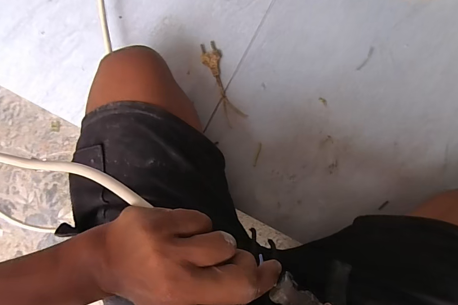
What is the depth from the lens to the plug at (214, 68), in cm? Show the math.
Edge pixels: (202, 44), (227, 118)
Actual span parallel to the image plane ≈ 13.2 cm
Span in the image = √((227 - 202)² + (118 - 44)²) = 78 px
Focal length ≈ 300 px
Depth = focal length · actual span / span in the image = 300 · 13.2 / 78 = 50.8 cm
